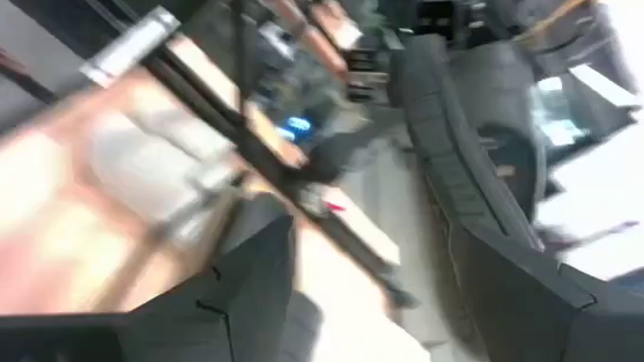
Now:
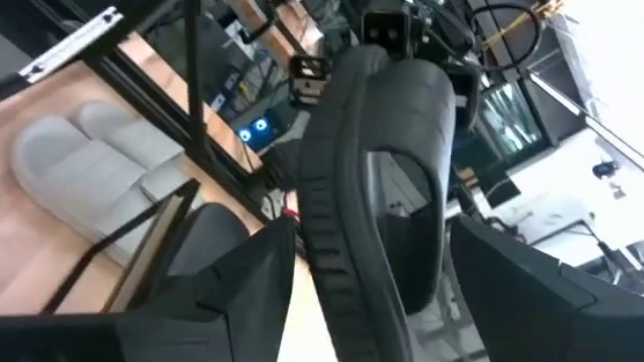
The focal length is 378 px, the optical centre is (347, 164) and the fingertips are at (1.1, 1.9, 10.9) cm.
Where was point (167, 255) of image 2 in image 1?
[228, 238]
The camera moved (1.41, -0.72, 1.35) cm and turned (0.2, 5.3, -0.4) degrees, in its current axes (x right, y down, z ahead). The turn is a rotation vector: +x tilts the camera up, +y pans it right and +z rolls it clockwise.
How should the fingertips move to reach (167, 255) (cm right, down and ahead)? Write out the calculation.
Match in image 1: (228, 238)
Lens distortion: small, but the shift is too small to rely on once the turn is undone
Estimated depth ~ 31.3 cm
Right of the camera ~ -15.1 cm
Down from the camera ~ 7.5 cm
From the fingertips = (right, down, depth) - fingertips = (-15.1, 7.5, 31.3) - (1.1, 1.9, 10.9) = (-16.2, 5.6, 20.4) cm
Between the fingers? no
